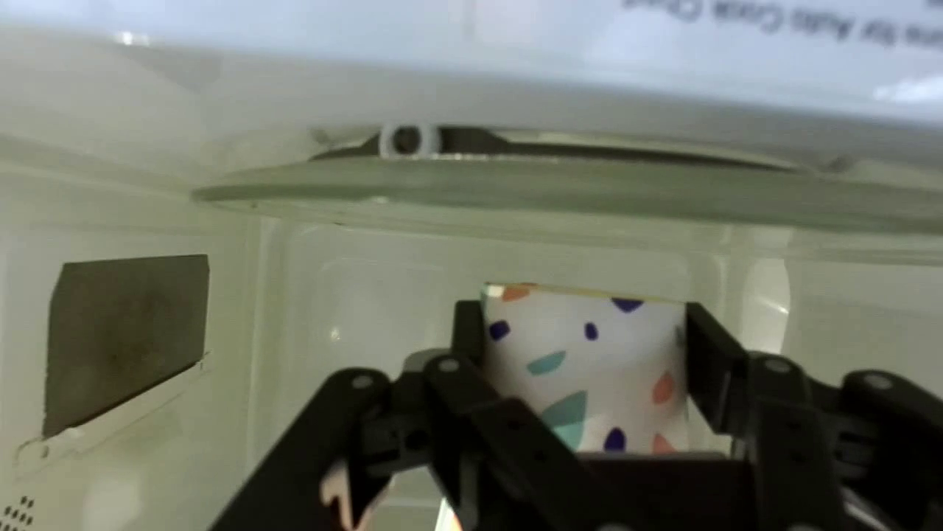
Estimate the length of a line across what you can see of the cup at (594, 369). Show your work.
Physical size: about 5.3 cm
Edge pixels: (485, 366), (686, 372)
Size in pixels = sqrt((686 - 485)^2 + (372 - 366)^2) = 201 px
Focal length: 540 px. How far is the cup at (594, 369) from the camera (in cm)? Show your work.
Distance = focal length * physical size / size in pixels = 540 * 5.3 / 201 = 14.2 cm
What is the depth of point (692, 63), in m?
0.065
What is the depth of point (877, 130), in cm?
7.3
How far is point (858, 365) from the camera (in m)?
0.266
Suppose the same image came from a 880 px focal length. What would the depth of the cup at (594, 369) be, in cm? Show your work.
Distance = focal length * physical size / size in pixels = 880 * 5.3 / 201 = 23.2 cm
